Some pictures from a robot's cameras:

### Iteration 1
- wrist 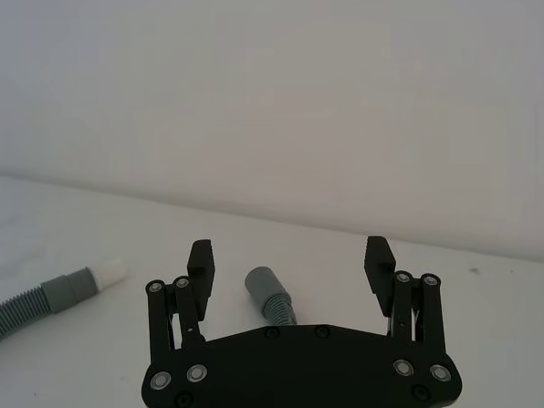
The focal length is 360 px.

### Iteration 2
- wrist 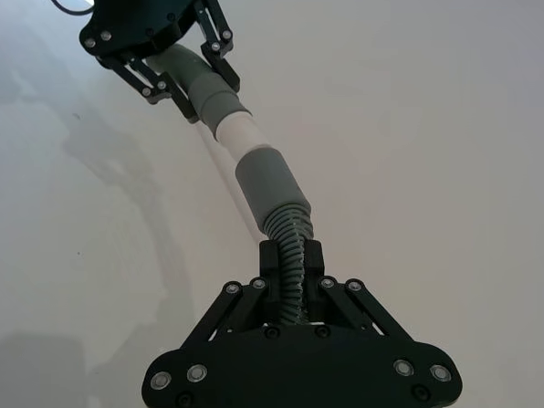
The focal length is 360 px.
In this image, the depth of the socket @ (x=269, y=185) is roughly 18 cm.
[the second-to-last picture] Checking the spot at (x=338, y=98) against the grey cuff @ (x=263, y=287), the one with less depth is the grey cuff @ (x=263, y=287).
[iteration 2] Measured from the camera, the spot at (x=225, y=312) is 14 cm away.
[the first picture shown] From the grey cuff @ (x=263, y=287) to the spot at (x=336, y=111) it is 19 cm.
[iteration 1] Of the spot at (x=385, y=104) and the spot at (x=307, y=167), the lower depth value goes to the spot at (x=385, y=104).
